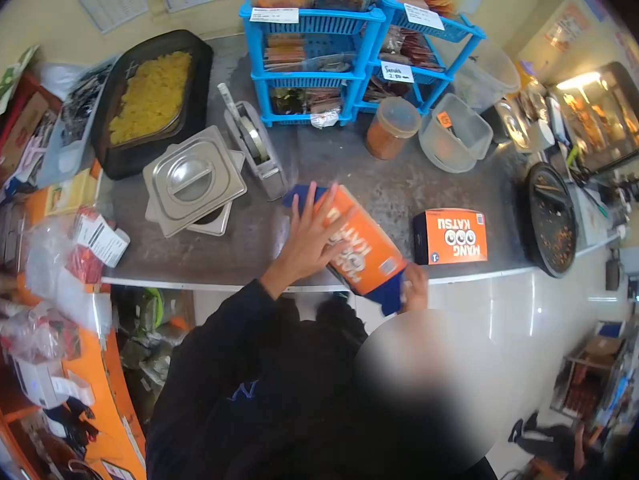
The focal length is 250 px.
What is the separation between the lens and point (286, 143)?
0.528 metres

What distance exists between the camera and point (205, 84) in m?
0.522

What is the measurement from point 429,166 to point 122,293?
1.231 meters

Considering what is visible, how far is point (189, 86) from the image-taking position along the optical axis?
481mm

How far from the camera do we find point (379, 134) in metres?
0.528

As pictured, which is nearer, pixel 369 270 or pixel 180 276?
pixel 369 270

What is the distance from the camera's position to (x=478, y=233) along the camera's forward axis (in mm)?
475

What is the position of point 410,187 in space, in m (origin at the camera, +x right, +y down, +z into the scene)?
(0.214, -0.122, 0.542)

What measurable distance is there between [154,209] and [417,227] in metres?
0.539

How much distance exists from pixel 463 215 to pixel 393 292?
0.259 metres

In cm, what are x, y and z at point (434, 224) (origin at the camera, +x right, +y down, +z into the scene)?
(23.8, -3.2, 46.8)

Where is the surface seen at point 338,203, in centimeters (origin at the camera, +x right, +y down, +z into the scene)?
(3.0, -5.8, 38.7)

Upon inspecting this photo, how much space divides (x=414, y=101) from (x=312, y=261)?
0.497 meters

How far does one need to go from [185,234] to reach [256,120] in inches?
11.32

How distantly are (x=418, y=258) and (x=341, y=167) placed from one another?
26.0 cm

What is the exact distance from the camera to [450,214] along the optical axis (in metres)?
0.473

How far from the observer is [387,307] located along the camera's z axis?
0.413 metres

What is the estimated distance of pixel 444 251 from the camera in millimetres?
463

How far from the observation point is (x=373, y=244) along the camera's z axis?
0.376 m

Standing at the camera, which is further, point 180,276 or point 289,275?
point 180,276
